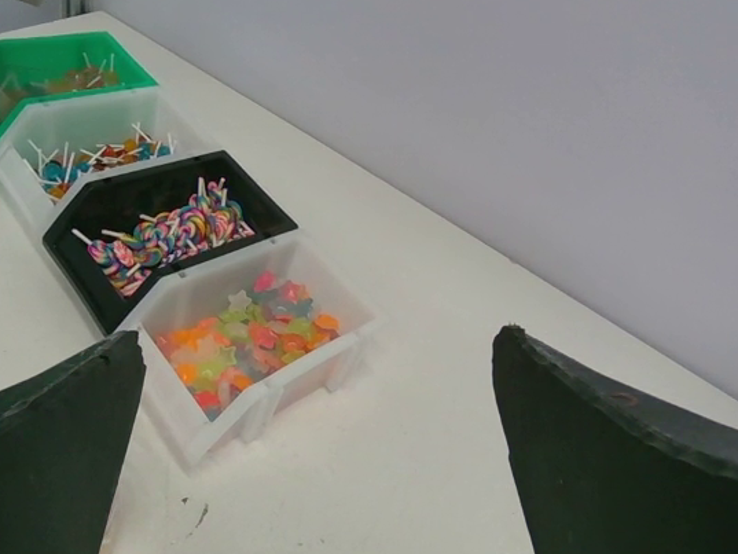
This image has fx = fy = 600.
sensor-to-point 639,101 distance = 56.7 centimetres
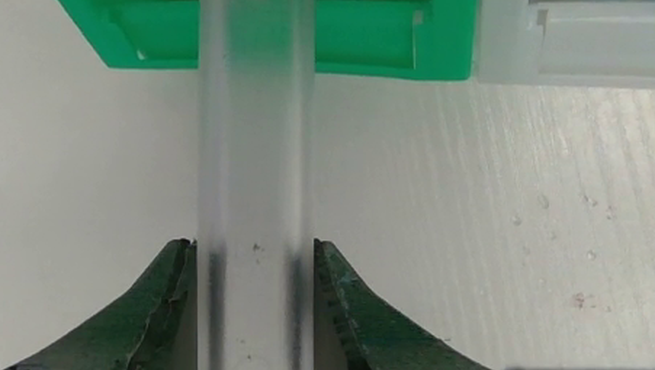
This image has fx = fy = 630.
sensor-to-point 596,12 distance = 16.1 centimetres
